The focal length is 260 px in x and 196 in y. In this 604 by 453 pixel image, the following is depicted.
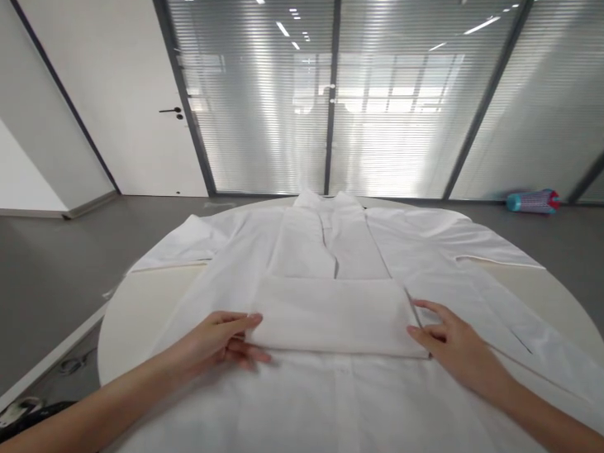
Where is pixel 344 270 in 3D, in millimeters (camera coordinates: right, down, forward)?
(78, 107, 486)

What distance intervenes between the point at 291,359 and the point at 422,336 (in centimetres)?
17.1

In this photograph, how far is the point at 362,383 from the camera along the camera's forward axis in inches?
12.47

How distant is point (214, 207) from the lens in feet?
7.814

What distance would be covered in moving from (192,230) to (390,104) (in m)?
8.069

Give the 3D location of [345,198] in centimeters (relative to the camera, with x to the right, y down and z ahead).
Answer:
(12.5, -10.6, 74.0)

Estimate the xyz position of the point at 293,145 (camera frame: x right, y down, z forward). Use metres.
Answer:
(-0.163, -2.141, 5.093)

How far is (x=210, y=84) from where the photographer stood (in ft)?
15.591

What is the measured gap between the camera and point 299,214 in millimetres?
674

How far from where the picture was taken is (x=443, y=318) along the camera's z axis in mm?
342

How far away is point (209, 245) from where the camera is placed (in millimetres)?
571

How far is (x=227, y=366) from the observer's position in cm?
33.9

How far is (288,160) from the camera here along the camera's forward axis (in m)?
5.034

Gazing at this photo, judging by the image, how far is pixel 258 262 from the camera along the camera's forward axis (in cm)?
51.6
